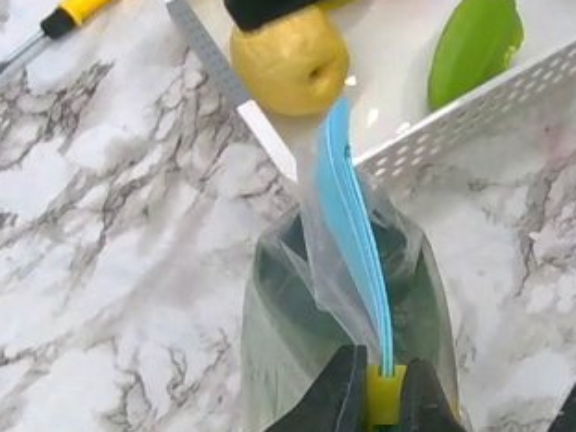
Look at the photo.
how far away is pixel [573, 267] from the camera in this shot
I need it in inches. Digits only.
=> 17.9
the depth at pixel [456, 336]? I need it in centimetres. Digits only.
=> 44.0
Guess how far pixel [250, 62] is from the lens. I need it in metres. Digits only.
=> 0.456
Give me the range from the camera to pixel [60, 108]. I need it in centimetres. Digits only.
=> 51.9
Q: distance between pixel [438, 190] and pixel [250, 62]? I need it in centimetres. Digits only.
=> 14.4
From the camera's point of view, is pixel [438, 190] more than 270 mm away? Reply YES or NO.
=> YES
